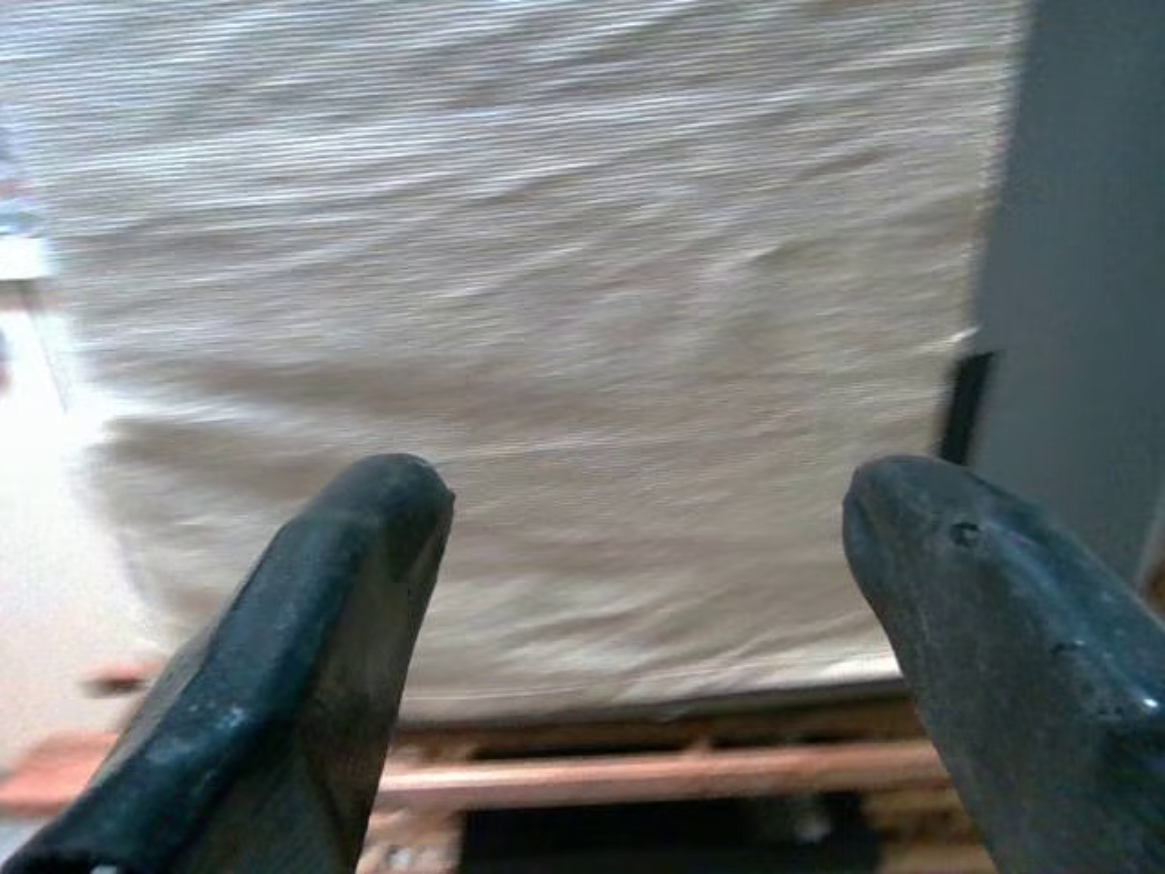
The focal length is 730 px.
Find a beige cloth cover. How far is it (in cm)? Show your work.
Position in the image: (545, 274)
Edge pixels: (82, 358), (954, 358)
Size in pixels = 954 - 82 = 872 px
Physical size ≈ 33.5 cm
Distance from the camera = focal length * physical size / size in pixels = 730 * 33.5 / 872 = 28.0 cm
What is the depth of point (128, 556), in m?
0.317
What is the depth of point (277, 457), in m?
0.290
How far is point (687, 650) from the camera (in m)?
0.325
